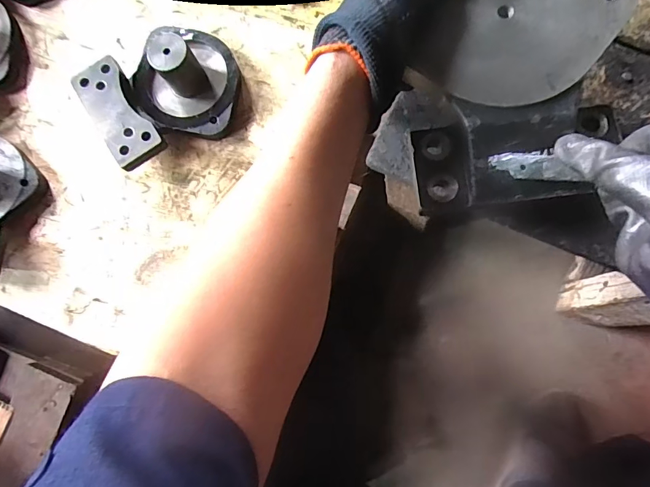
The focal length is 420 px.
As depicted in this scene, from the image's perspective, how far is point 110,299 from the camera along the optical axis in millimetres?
516

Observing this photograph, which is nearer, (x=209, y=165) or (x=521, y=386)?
(x=209, y=165)

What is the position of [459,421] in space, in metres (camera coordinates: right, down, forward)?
(0.197, 0.262, 0.622)

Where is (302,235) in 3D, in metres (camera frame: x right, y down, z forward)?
(-0.011, -0.004, 0.210)

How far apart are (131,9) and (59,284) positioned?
376 millimetres

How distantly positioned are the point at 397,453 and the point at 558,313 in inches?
12.19

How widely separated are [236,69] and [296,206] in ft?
1.285

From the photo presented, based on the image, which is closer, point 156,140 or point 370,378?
point 156,140

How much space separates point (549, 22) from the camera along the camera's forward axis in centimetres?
28.3

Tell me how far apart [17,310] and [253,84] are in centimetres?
39.6

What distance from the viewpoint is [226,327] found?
0.179m

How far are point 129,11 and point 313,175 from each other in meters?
0.514

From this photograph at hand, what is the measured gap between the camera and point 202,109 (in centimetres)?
54.7

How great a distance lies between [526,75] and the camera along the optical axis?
281 millimetres

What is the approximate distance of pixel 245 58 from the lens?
1.804 feet

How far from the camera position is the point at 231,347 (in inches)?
7.02

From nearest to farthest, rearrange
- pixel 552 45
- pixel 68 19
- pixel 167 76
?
1. pixel 552 45
2. pixel 167 76
3. pixel 68 19

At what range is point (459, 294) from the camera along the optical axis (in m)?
0.637

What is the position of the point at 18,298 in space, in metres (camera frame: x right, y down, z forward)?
(-0.363, 0.065, 0.501)

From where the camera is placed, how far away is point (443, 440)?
0.621 metres

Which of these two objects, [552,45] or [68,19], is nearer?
[552,45]

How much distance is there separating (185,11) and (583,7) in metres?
0.477

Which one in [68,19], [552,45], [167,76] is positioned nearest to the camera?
[552,45]
